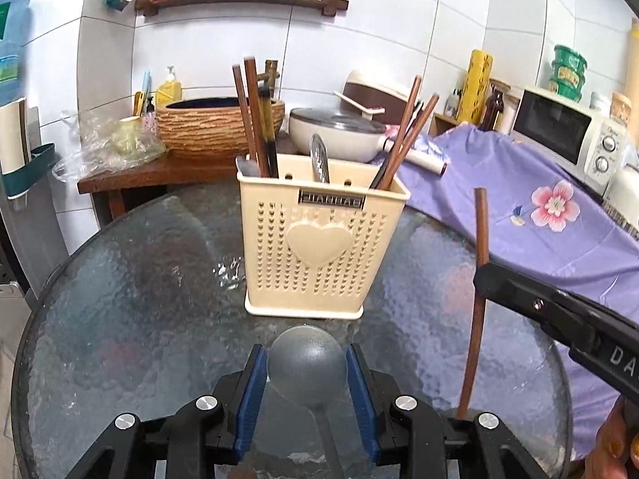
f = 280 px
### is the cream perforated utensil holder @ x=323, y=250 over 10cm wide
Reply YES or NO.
YES

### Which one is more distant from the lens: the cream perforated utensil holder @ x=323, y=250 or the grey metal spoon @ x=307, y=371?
the cream perforated utensil holder

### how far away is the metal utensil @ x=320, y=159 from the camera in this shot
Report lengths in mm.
252mm

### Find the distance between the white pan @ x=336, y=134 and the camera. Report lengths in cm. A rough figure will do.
63cm

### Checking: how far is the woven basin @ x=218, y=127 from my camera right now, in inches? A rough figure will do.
23in

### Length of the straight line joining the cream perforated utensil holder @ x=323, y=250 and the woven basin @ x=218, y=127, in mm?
528mm

